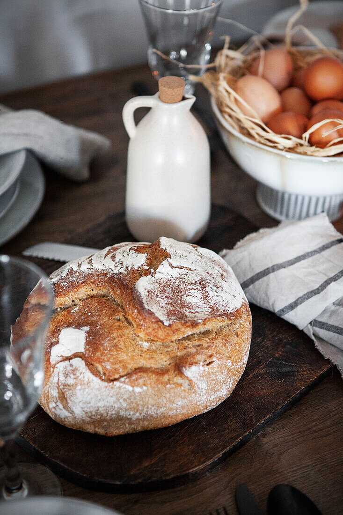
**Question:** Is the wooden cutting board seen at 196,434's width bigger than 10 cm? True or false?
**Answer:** True

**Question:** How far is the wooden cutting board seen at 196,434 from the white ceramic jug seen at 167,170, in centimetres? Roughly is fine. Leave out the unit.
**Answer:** 28

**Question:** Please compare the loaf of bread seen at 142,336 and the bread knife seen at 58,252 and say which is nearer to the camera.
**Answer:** loaf of bread

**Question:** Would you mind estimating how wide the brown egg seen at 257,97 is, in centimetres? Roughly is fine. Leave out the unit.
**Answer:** 5

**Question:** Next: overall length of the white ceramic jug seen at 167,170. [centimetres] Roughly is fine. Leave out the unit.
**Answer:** 18

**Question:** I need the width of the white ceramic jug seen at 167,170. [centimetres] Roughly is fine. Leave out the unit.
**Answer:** 9

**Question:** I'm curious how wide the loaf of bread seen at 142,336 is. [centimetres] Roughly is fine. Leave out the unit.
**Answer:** 21

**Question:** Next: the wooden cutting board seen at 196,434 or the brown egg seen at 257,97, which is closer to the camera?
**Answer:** wooden cutting board

